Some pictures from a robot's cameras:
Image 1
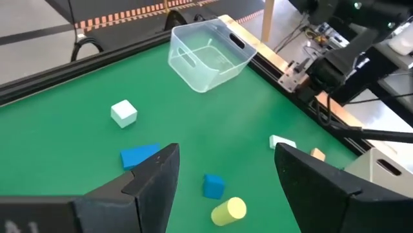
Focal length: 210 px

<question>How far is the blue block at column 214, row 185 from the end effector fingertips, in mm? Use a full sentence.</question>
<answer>The blue block at column 214, row 185 sits 253 mm from the gripper's fingertips.</answer>
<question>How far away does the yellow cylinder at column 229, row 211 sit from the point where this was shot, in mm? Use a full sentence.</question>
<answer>From where the picture was taken, the yellow cylinder at column 229, row 211 is about 285 mm away.</answer>
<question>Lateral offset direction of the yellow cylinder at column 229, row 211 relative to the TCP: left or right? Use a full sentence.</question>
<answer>To grasp the yellow cylinder at column 229, row 211, the jaws have to slide right.</answer>
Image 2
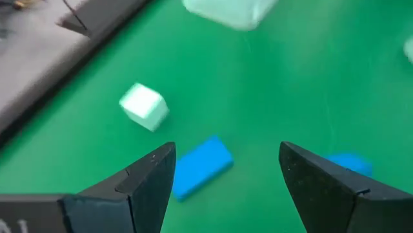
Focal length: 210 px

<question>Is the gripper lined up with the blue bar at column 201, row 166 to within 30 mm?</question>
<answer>No.</answer>
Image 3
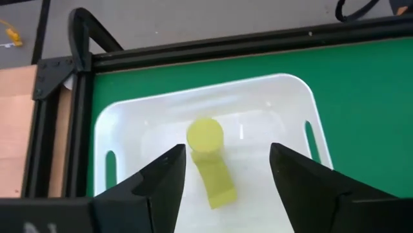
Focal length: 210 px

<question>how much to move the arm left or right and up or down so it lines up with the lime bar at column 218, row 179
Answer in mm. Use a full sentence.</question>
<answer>For the TCP to aim directly at the lime bar at column 218, row 179, the required in-plane correction is 0 mm to the left and 85 mm down.</answer>
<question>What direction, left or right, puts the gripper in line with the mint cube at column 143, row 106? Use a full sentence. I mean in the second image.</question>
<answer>Relative to my fingers, the mint cube at column 143, row 106 is on my left.</answer>
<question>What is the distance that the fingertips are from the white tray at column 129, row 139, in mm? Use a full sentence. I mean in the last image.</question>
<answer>Measured from the fingertips, the white tray at column 129, row 139 is 164 mm away.</answer>
